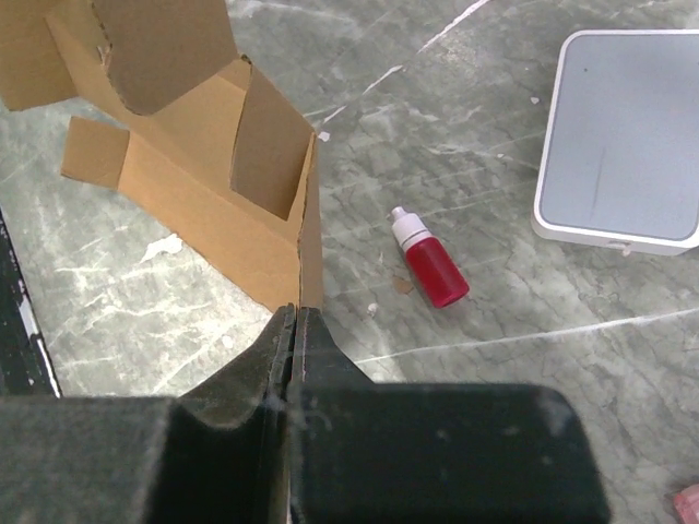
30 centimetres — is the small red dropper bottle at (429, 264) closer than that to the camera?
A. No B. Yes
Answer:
B
